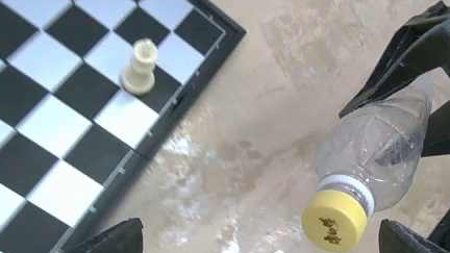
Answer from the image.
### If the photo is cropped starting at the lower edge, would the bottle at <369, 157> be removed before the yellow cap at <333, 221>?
no

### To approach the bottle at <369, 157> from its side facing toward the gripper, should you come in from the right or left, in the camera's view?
left

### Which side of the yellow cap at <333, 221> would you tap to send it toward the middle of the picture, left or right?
right

